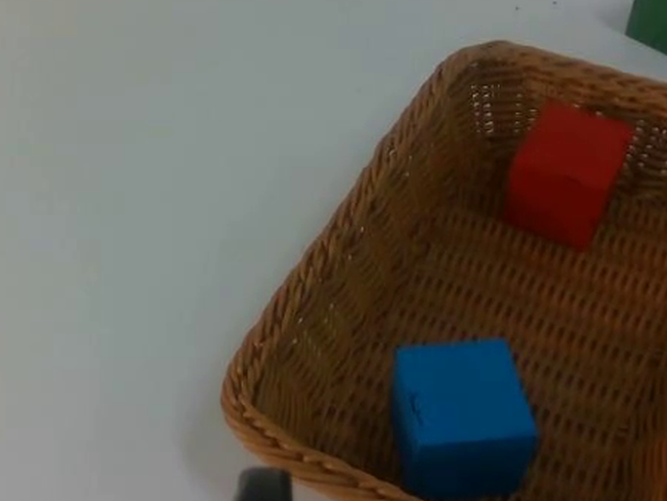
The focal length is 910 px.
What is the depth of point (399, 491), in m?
0.358
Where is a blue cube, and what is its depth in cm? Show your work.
Position in the image: (466, 426)
Edge pixels: (458, 343), (470, 497)
Apparent size = sqrt((470 - 458)^2 + (497 - 343)^2) = 154 px
Real size: about 6.8 cm
Depth = focal length * real size / apparent size = 910 * 6.8 / 154 = 40.2 cm
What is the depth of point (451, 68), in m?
0.514
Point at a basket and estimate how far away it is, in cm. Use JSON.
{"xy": [415, 263], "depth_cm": 50.0}
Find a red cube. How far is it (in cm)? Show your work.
Position in the image: (571, 157)
Edge pixels: (540, 235), (586, 113)
Apparent size = sqrt((586 - 540)^2 + (235 - 113)^2) = 130 px
Real size: about 6.8 cm
Depth = focal length * real size / apparent size = 910 * 6.8 / 130 = 47.6 cm
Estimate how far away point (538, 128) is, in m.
0.482
